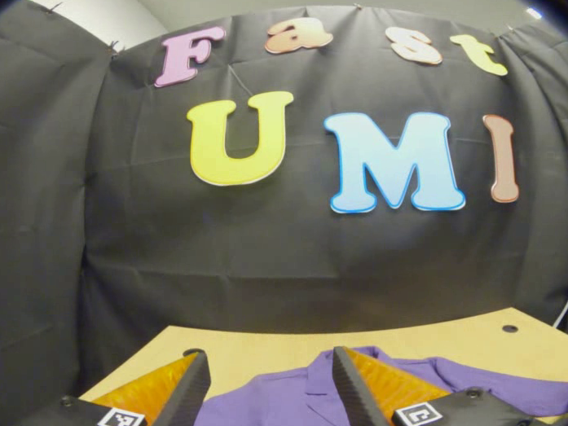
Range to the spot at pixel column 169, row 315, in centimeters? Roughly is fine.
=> Close to 77 cm.
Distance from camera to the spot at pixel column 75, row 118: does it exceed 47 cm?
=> yep
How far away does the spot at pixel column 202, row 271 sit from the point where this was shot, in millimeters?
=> Its depth is about 763 mm.
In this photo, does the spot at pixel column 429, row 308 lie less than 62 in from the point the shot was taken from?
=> yep
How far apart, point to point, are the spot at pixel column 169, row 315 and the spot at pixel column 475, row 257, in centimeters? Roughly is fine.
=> 103 cm or so.
